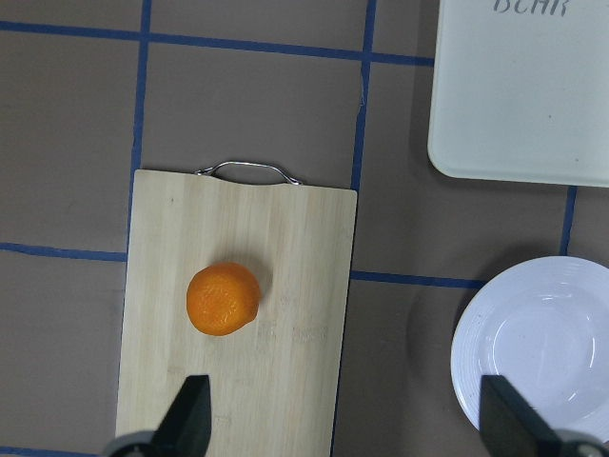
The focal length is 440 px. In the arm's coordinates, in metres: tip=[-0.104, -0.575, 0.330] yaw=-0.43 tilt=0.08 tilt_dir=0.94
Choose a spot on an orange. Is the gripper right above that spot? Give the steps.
Orange: pixel (223, 294)
Where the gripper would land: (316, 273)
Error right in the image ≈ -0.090 m
Error up in the image ≈ -0.009 m
Image right, in the arm's axes = (cos(yaw), sin(yaw)) = (cos(-0.43), sin(-0.43)) = (0.909, -0.417)
Image up, in the arm's axes = (-sin(yaw), cos(yaw)) = (0.417, 0.909)
Move = error right × image right + error up × image up = -0.090 × (0.909, -0.417) + (-0.009) × (0.417, 0.909) = (-0.086, 0.029) m
New position = tip + move = (-0.104, -0.575) + (-0.086, 0.029) = (-0.190, -0.546) m
Distance to move = √((-0.086)² + 0.029²) = 0.091 m
Lined up (within 0.02 m)? 0.091 ≥ 0.02, so no
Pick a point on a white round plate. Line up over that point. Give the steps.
White round plate: pixel (534, 327)
Where the gripper would land: (316, 273)
Error right in the image ≈ 0.242 m
Error up in the image ≈ -0.067 m
Image right, in the arm's axes = (cos(yaw), sin(yaw)) = (cos(-0.43), sin(-0.43)) = (0.909, -0.417)
Image up, in the arm's axes = (-sin(yaw), cos(yaw)) = (0.417, 0.909)
Move = error right × image right + error up × image up = 0.242 × (0.909, -0.417) + (-0.067) × (0.417, 0.909) = (0.192, -0.162) m
New position = tip + move = (-0.104, -0.575) + (0.192, -0.162) = (0.088, -0.737) m
Distance to move = √(0.192² + (-0.162)²) = 0.251 m
Lined up before moving (within 0.02 m)? 0.251 ≥ 0.02, so no
